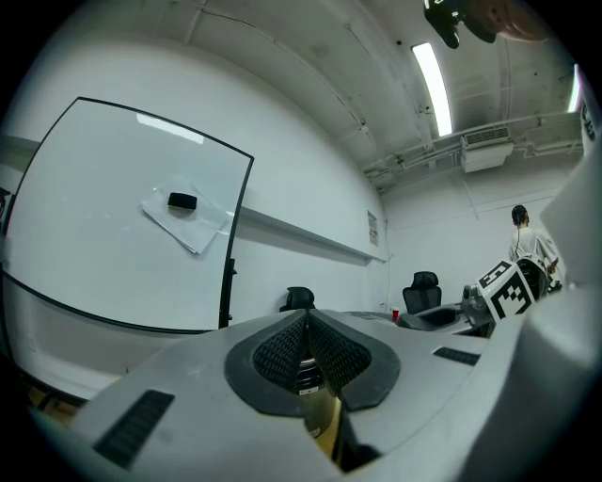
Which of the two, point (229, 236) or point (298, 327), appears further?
point (229, 236)

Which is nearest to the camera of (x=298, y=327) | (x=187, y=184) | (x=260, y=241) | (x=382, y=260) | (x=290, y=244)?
(x=298, y=327)

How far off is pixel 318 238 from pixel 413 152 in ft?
7.822

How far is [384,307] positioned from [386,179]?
2465mm

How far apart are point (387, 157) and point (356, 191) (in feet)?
2.831

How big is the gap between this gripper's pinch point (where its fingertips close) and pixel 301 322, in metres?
0.018

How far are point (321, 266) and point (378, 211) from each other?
1940 mm

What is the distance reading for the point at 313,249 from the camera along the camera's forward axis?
4.430 ft

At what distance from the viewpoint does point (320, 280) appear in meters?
1.357

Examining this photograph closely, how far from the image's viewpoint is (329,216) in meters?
1.368

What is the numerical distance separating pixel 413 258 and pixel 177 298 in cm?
298.8

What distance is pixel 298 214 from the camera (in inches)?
42.84

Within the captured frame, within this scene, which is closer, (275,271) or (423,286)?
(275,271)

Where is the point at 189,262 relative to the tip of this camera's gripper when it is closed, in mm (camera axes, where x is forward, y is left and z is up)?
(341, 436, -26)

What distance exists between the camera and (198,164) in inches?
19.58

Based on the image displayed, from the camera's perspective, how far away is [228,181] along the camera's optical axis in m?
0.592

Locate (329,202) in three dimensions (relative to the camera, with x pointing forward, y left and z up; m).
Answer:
(1.415, -0.273, 0.392)

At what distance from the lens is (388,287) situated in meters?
2.336

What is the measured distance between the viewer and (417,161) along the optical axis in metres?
1.948

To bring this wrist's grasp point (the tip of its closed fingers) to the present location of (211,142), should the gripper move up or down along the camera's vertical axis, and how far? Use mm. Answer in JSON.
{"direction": "up", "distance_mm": 536}

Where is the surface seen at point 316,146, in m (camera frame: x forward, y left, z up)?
(1.440, -0.153, 1.079)

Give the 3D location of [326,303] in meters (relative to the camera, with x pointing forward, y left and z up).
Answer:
(1.373, -0.243, -0.639)

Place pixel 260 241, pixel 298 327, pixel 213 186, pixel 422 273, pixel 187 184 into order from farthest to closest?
pixel 422 273
pixel 260 241
pixel 213 186
pixel 187 184
pixel 298 327

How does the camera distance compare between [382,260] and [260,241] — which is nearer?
[260,241]

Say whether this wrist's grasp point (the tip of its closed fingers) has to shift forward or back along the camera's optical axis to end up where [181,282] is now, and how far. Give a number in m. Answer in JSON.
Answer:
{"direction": "forward", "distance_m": 0.308}

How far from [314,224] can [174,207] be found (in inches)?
38.24

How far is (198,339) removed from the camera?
56 mm
